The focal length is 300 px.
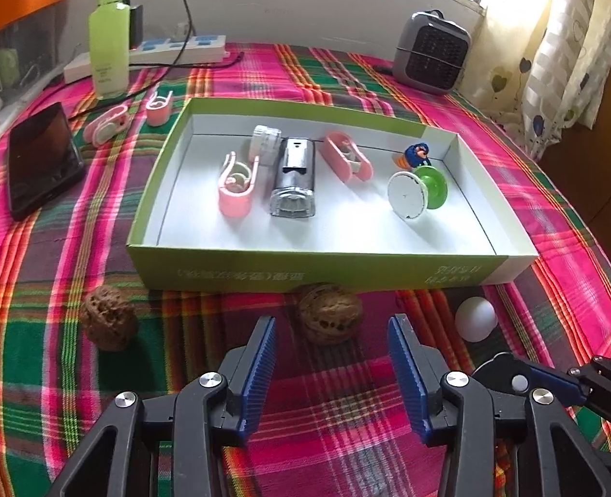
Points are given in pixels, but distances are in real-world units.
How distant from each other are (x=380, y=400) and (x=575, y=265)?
0.273 m

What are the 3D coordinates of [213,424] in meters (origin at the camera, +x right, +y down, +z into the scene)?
(-0.025, 0.046, 0.066)

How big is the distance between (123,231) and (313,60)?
40.3cm

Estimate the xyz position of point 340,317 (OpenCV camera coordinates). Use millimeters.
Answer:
(15, 29, 124)

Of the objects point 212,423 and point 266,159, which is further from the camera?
point 266,159

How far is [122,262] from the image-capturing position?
0.145m

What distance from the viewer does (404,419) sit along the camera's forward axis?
0.121m

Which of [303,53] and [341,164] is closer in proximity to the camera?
[341,164]

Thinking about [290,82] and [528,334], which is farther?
[290,82]

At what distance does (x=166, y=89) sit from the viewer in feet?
0.884

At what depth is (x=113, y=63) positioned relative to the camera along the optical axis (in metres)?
0.226

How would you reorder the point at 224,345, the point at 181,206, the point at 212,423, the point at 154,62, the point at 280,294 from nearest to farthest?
the point at 212,423
the point at 224,345
the point at 280,294
the point at 181,206
the point at 154,62

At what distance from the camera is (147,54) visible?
0.300m

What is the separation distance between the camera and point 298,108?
21.7 cm

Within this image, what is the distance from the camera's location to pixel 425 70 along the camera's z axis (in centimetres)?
38.3

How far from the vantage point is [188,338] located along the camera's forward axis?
0.130 meters

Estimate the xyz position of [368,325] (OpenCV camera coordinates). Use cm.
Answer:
(3.3, 4.1, 15.1)

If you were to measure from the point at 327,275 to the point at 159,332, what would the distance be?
87mm

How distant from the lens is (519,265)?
0.163 m

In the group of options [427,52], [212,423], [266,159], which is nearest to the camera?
[212,423]

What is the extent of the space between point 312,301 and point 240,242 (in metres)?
0.061

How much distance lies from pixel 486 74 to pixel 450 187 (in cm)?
58.7

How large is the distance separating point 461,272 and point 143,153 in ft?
0.783
